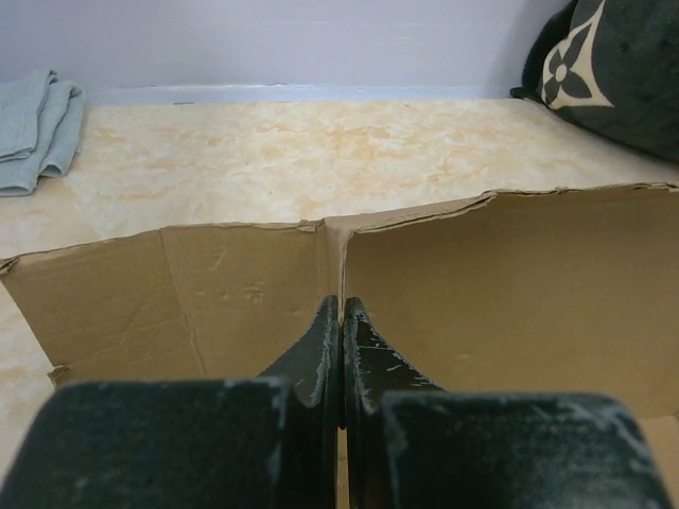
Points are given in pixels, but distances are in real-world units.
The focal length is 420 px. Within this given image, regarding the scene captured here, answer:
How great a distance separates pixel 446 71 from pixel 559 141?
0.19m

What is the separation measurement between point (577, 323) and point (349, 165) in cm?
30.4

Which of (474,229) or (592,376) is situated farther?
(592,376)

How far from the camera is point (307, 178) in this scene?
45.7 cm

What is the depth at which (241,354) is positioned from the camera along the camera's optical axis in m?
0.20

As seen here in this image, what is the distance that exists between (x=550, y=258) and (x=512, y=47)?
48.3 centimetres

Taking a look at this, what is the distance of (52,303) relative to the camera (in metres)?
0.17

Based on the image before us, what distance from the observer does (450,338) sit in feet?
0.73

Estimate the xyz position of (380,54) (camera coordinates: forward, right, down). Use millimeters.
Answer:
(567, 49, -276)

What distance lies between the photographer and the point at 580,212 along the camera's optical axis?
20.9 centimetres

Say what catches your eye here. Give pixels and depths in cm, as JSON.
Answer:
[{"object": "standing brown wall", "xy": [509, 285], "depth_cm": 21.7}]

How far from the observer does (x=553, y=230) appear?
0.21 m

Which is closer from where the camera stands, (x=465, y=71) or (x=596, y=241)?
(x=596, y=241)

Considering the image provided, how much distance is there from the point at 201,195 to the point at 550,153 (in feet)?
1.37

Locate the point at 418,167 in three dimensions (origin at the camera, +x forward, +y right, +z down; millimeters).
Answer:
(479, 85, -102)

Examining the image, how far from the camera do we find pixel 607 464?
0.098 ft

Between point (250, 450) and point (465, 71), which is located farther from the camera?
point (465, 71)

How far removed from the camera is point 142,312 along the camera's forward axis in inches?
7.04
